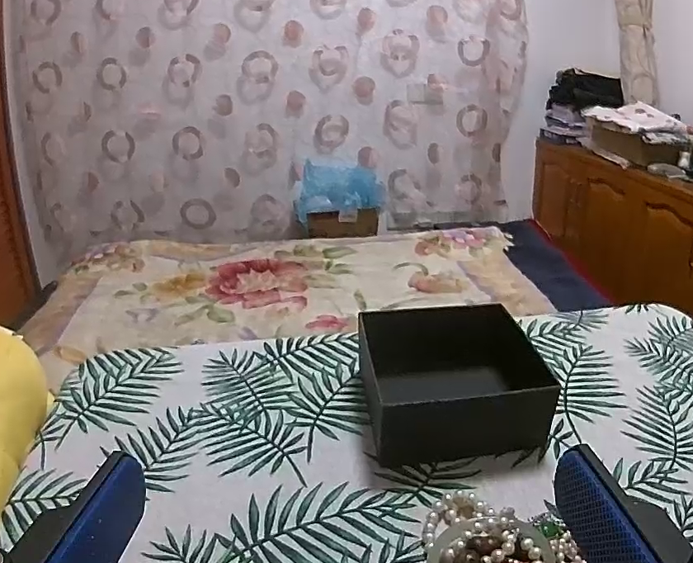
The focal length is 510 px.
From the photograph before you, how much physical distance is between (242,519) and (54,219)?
2.25 metres

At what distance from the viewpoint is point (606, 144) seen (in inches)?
70.92

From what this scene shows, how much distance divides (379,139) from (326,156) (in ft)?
0.83

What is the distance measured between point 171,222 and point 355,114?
95.4 cm

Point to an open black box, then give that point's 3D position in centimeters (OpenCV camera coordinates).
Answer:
[453, 380], at (9.2, 8.4, 42.4)

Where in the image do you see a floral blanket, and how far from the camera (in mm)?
(285, 276), 1349 mm

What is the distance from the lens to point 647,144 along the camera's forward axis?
1.58 metres

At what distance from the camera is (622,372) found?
16.50 inches

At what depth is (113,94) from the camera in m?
1.93

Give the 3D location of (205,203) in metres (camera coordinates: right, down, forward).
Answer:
(-0.629, -0.351, 2.189)

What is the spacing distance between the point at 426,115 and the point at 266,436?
6.752 feet

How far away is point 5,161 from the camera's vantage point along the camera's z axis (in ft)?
3.60

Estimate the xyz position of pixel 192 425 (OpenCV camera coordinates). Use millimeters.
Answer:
(-122, 112, 377)

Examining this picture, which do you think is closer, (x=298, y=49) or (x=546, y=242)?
(x=546, y=242)

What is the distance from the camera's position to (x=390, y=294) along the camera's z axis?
4.170 feet

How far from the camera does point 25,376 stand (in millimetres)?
630

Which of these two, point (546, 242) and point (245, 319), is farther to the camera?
point (546, 242)

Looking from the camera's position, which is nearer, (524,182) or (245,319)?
(245,319)

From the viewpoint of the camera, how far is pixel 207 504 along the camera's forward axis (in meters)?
0.30
